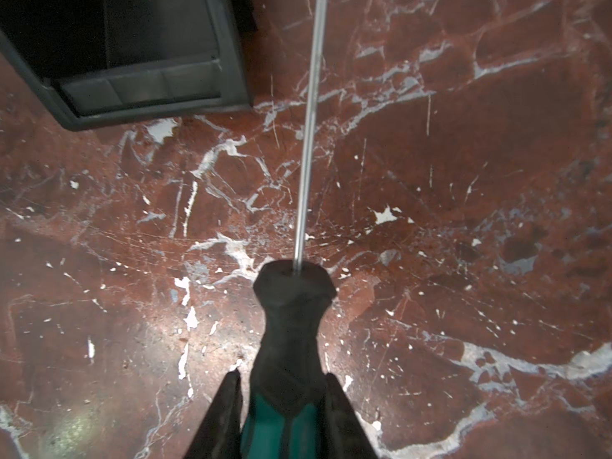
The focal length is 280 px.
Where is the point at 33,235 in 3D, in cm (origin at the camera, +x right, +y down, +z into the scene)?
(-20.7, 0.4, 19.3)

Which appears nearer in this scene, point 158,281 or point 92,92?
point 92,92

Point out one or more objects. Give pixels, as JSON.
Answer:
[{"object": "screwdriver", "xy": [289, 310]}]

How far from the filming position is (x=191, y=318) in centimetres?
18.7

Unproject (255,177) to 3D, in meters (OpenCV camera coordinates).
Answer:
(-0.034, -0.032, 0.180)

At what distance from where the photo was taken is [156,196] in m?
0.185

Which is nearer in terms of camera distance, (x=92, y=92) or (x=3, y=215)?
(x=92, y=92)

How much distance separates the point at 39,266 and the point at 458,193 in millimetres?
293

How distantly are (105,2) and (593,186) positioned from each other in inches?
12.54

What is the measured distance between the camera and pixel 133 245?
0.188 meters

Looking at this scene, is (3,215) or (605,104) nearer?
(605,104)

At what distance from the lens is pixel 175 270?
187 millimetres

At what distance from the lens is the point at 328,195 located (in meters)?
0.178

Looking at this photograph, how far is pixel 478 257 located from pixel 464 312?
0.031m

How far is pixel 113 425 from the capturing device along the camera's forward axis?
0.639ft

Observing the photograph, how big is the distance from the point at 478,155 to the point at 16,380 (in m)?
0.357

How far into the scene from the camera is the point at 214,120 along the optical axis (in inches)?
7.10

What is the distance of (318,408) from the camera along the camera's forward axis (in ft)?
0.249
